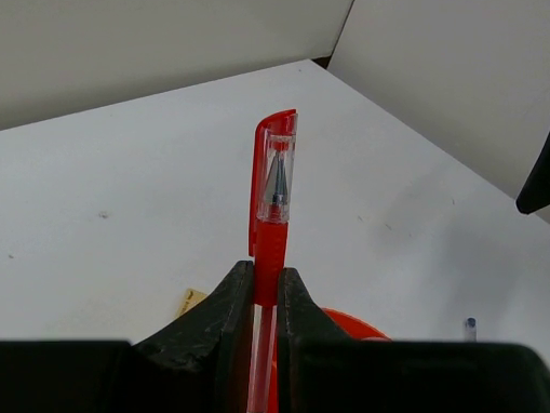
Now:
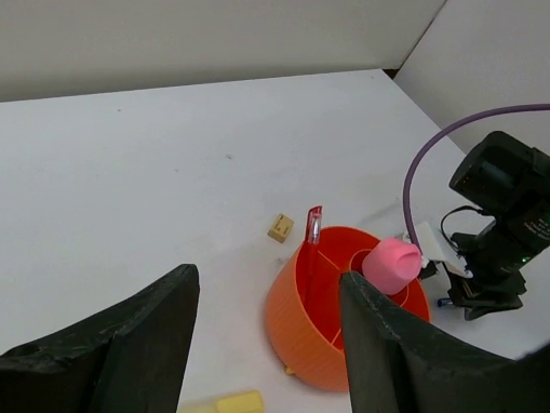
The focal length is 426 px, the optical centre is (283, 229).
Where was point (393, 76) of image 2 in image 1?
[326, 65]
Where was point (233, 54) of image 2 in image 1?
[100, 68]
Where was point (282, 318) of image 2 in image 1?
out of view
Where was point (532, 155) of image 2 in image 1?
moved
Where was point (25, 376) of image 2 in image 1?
on the gripper
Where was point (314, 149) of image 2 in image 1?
[236, 175]
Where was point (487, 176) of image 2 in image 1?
moved
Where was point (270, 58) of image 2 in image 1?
[158, 67]
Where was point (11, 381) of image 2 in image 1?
on the gripper
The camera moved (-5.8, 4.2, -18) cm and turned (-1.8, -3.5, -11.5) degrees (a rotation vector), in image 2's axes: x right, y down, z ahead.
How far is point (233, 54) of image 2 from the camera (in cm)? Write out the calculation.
Match in image 1: (100, 68)
Lens distortion: small
Corrected for the turn = (100, 68) rotated by (1.8, 3.5, 11.5) degrees = (164, 26)
Shift in x = 164 − 233 = -69 px
Pixels from centre = 164 − 283 = -119 px
Depth = (focal length × move right − pixels from centre × move ahead) ÷ shift = (426 × (-5.8) − (-119) × (-18)) ÷ (-69) = (-2470.8 − 2142) ÷ (-69) = -4612.8 ÷ (-69) = 66.9 cm
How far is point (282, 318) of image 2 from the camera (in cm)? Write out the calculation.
Match in image 1: out of view, so can't triangulate
Depth ≈ 38.5 cm
